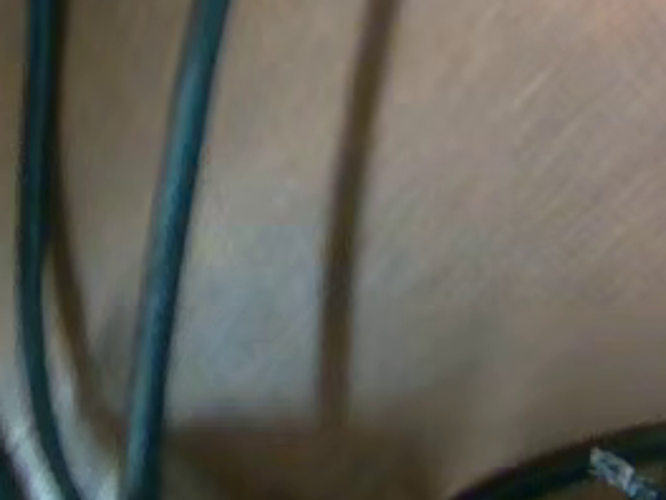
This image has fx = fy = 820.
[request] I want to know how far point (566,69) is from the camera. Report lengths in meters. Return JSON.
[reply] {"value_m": 0.120}
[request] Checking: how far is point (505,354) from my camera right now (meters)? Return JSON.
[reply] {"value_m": 0.118}
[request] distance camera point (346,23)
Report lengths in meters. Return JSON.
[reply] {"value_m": 0.124}
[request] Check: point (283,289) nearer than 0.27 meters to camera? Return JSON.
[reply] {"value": true}
